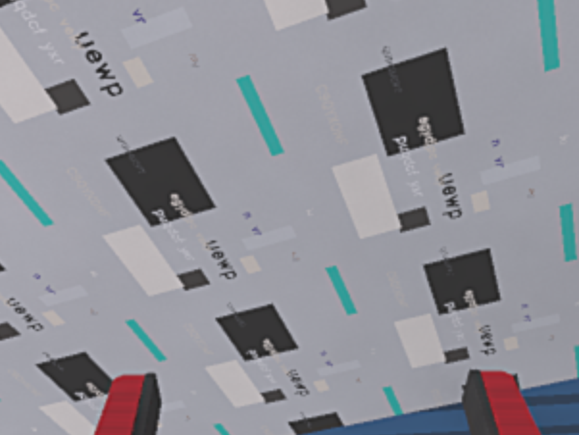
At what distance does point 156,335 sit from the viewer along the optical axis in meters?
0.186

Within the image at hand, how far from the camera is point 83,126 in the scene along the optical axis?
137mm

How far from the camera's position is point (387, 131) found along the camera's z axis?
140 mm

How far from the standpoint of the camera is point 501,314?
18.3cm

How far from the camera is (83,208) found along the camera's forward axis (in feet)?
0.501

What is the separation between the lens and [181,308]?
17.8 centimetres
